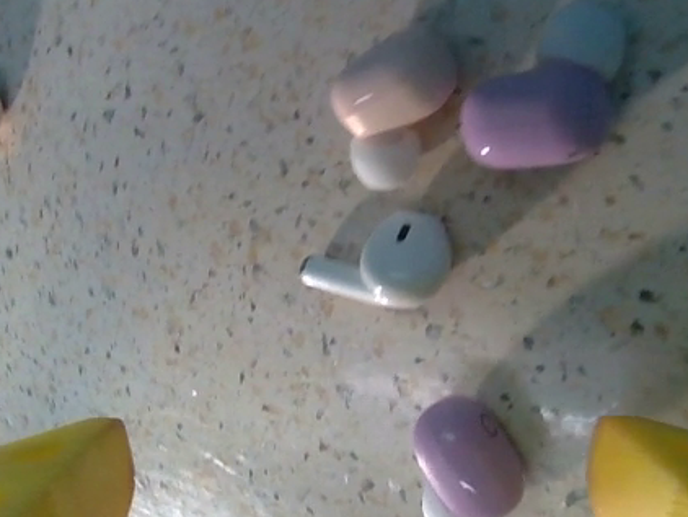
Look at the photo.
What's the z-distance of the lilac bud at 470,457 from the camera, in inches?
4.3

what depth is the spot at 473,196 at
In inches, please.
4.3

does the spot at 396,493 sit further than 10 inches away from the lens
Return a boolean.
False

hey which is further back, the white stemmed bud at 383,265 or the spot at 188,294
spot at 188,294

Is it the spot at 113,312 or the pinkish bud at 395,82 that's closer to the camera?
pinkish bud at 395,82

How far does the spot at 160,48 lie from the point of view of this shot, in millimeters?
143

